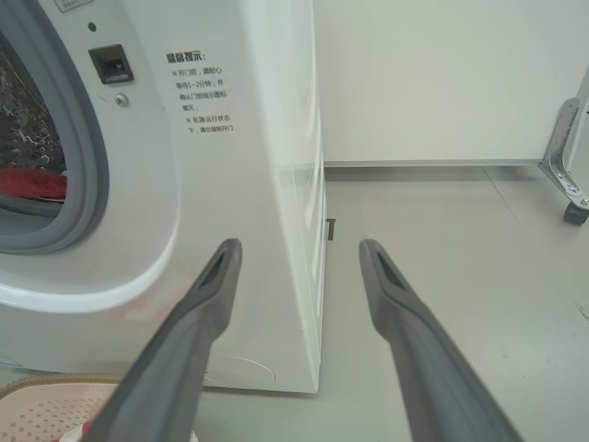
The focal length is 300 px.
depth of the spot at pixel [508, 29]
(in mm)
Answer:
562 millimetres
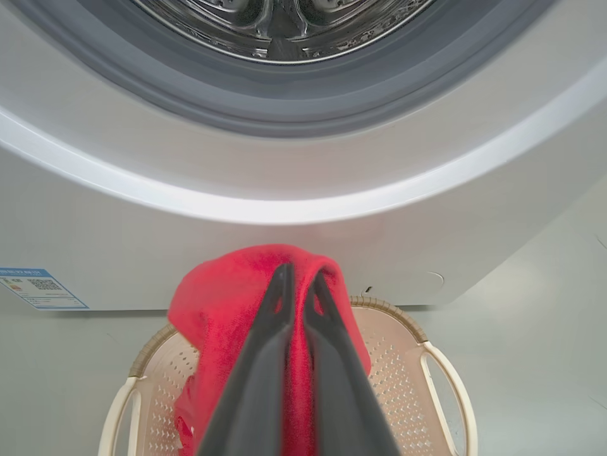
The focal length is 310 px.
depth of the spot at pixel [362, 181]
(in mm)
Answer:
247 millimetres
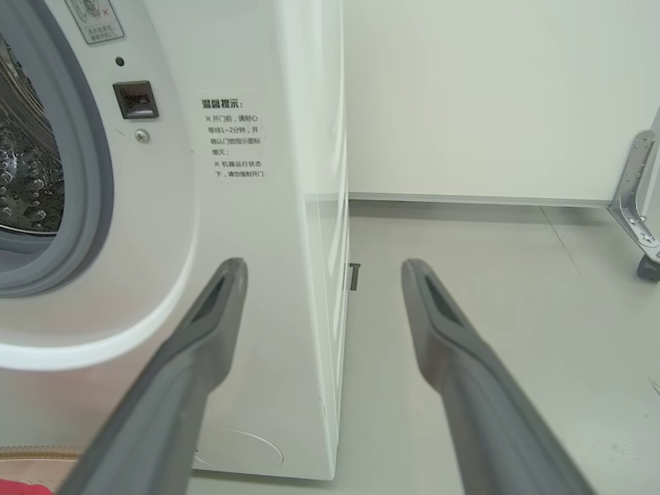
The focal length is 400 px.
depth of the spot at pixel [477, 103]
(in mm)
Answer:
713 millimetres
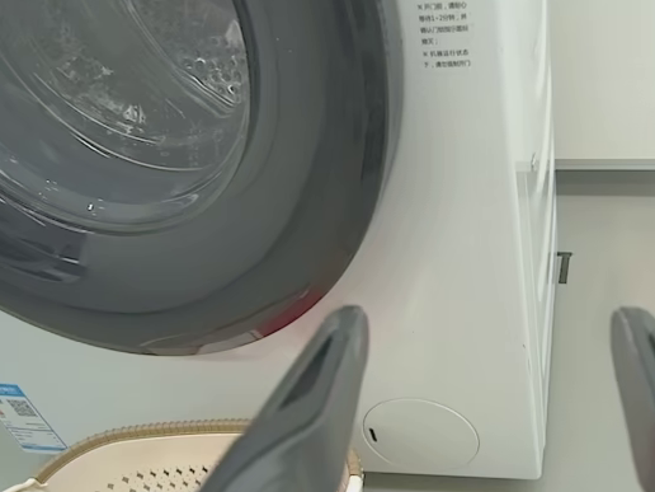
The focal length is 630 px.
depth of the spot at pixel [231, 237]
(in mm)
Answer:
421 millimetres
